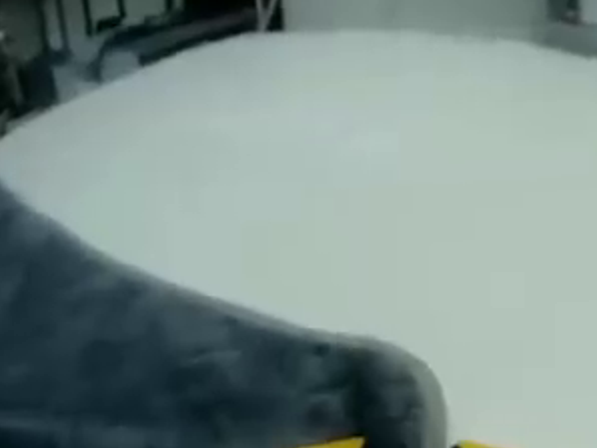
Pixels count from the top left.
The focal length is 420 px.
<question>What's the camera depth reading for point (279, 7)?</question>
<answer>2.580 m</answer>
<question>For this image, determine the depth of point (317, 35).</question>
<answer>0.907 m</answer>
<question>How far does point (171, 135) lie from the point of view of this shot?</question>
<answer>0.414 m</answer>
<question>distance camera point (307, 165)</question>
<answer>0.303 m</answer>
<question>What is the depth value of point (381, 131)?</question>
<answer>0.341 m</answer>
